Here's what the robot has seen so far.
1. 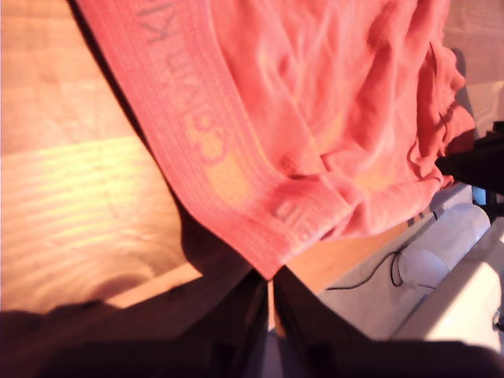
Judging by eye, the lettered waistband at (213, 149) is 12 cm from the camera.
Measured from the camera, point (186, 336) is 8 cm away.
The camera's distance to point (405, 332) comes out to 26 cm.
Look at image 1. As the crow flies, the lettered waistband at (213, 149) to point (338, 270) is 10 cm.
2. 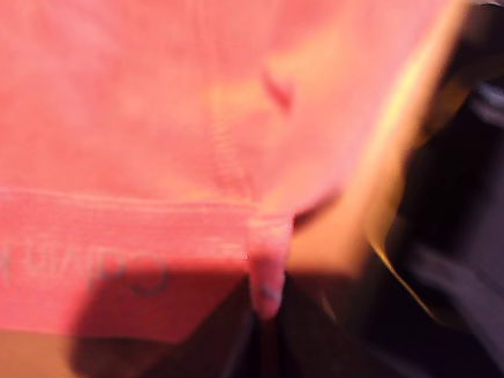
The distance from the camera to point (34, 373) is 14 cm.
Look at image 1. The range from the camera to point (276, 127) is 14 cm.
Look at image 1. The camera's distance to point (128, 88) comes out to 10 cm.
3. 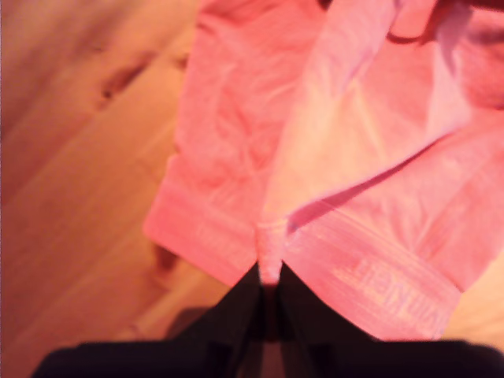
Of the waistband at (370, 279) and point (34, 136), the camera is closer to the waistband at (370, 279).
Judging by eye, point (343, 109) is 22 cm from the camera.
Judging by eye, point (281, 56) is 24 cm from the camera.
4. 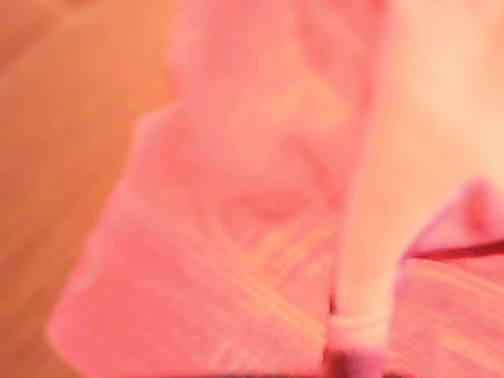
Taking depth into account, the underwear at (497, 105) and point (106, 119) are 10 cm apart.
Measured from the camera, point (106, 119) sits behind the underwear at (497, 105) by 5 cm.
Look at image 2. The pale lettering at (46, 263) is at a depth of 14 cm.
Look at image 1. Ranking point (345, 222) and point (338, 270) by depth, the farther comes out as point (338, 270).
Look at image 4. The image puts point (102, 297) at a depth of 17 cm.
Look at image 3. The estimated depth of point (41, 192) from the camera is 28 cm.
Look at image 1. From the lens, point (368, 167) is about 18 cm away.
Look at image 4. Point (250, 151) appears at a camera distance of 16 cm.
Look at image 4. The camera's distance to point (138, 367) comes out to 16 cm.
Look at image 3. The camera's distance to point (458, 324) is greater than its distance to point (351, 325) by 10 cm.
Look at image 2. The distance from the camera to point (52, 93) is 14 cm.
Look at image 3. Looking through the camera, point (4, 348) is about 26 cm away.
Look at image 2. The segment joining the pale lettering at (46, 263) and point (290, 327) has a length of 7 cm.
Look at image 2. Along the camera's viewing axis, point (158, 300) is 14 cm out.
